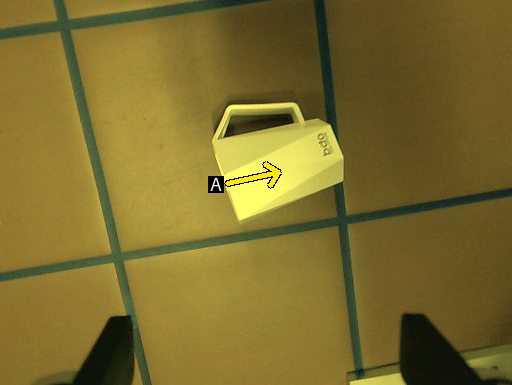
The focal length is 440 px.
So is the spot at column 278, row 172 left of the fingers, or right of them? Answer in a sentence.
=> I'm going with right.
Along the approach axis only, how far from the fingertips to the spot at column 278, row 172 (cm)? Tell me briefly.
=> About 22.1 centimetres along the axis.
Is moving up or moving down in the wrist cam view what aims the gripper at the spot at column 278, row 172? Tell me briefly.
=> Up, in its own frame.
